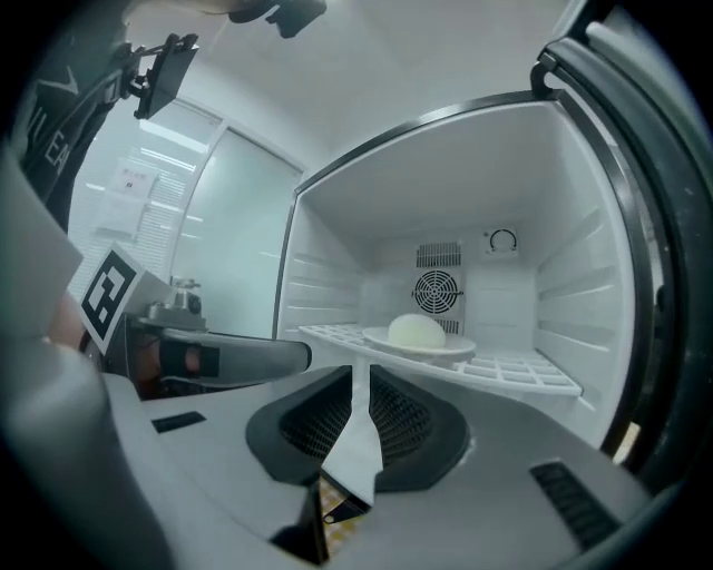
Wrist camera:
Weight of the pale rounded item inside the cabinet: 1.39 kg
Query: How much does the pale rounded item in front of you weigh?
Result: 1.39 kg
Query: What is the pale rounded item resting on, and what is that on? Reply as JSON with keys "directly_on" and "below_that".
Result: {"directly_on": "plate", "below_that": "white slotted shelf"}
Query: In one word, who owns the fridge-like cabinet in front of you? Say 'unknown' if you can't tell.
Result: Unknown
Query: is the round fan grille at <436, 293> further away than 62cm from cam
Return a boolean.
Result: False
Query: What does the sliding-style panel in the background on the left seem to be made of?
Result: It seems to be made of frosted glass.
